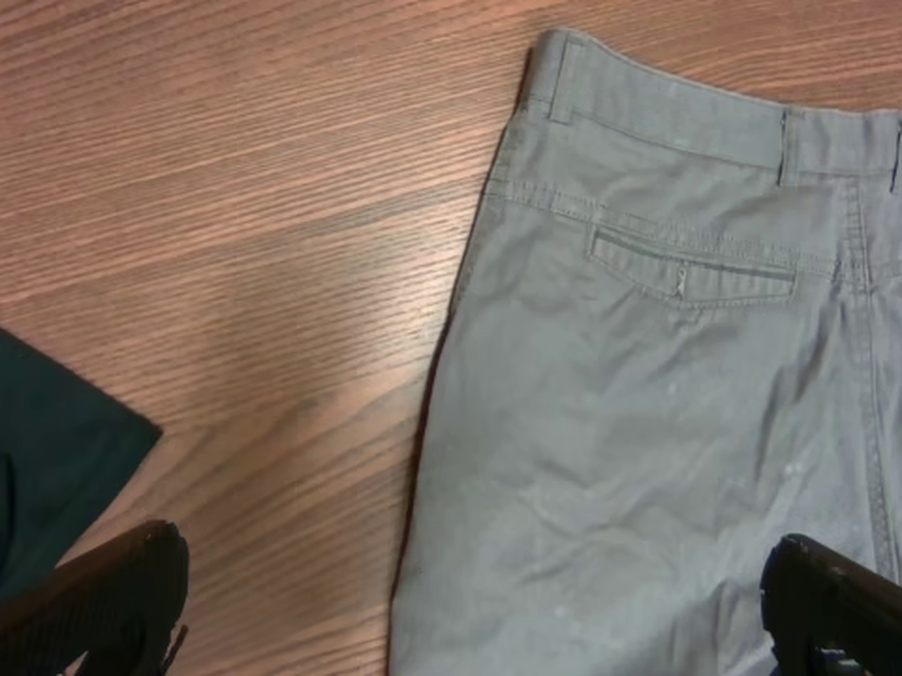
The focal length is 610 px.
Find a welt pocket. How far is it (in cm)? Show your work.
Pixel: (699, 280)
Edge pixels: (682, 305), (694, 252)
Size in the image = √((694 − 682)² + (305 − 252)²) = 54 px
Real size ≈ 3.3 cm
Distance = focal length × real size ÷ size in the image = 610 × 3.3 ÷ 54 = 37.3 cm
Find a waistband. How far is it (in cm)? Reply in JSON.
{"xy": [596, 85], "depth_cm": 35.8}
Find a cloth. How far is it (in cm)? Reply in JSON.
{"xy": [760, 355], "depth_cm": 37.2}
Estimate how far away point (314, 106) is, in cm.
33.3
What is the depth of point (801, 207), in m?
0.38
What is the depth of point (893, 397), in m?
0.39
